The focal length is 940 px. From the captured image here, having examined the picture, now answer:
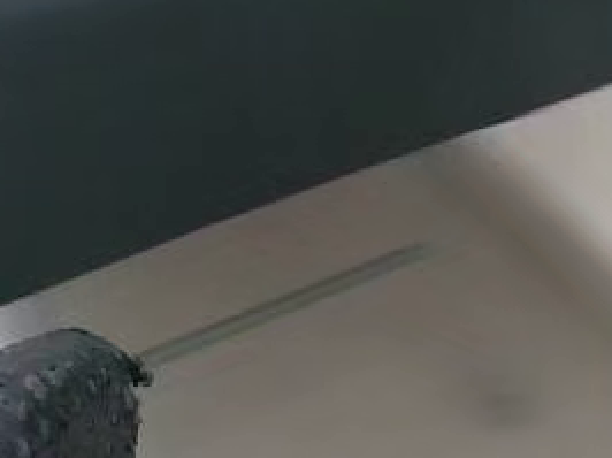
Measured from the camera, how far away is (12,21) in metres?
0.25

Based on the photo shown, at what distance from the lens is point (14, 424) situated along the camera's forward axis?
75mm

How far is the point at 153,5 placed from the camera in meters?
0.26

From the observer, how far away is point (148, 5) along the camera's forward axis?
0.853 ft
